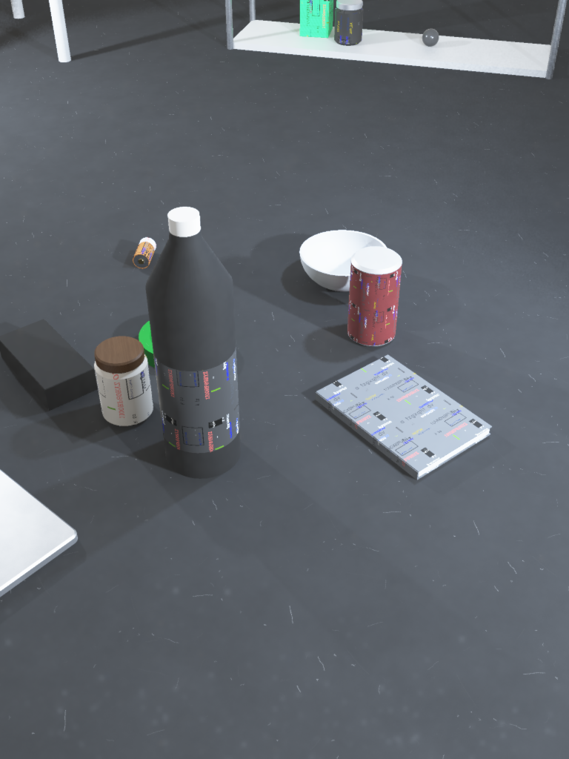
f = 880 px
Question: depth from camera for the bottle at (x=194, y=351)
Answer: Approximately 0.891 metres.

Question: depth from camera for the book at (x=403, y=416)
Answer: Approximately 1.067 metres.

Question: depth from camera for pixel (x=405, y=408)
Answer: Approximately 1.078 metres.

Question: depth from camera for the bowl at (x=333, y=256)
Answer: Approximately 1.354 metres.

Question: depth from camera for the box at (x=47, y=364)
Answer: Approximately 1.114 metres.

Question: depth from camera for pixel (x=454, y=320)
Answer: Approximately 1.245 metres.

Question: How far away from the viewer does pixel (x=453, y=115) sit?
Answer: Approximately 1.813 metres.

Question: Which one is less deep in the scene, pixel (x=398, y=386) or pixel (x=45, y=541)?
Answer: Pixel (x=45, y=541).

